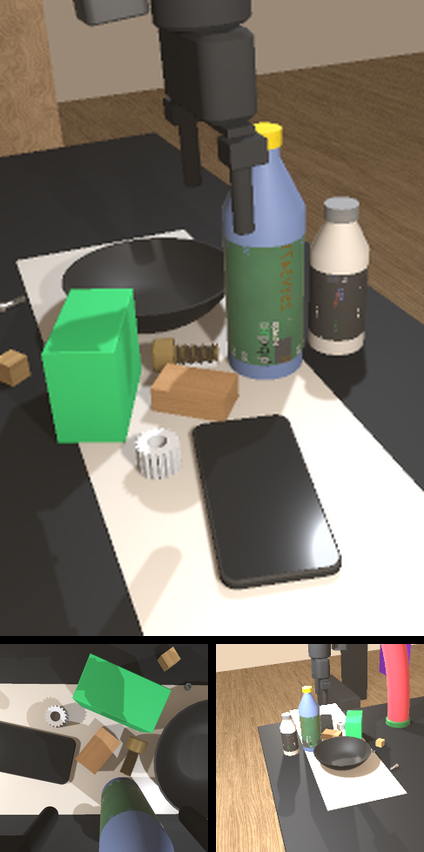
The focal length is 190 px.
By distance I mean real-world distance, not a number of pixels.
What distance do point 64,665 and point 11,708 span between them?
109 mm

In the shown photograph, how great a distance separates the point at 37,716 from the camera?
0.30 meters

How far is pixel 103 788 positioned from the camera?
12.15 inches

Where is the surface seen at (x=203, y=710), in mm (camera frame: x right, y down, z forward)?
(147, -56, 272)

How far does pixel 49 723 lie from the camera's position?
11.00 inches

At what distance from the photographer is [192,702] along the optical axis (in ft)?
0.98

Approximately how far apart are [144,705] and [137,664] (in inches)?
4.51

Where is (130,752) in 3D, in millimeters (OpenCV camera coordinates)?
(41, 8, 288)

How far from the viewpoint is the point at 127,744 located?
28.4 cm

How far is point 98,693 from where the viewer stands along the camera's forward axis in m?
0.21

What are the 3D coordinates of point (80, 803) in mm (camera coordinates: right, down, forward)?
(-41, 94, 316)

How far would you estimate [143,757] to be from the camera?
1.010 feet

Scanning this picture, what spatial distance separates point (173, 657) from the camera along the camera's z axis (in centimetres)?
27.2

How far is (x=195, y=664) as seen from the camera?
0.29 m
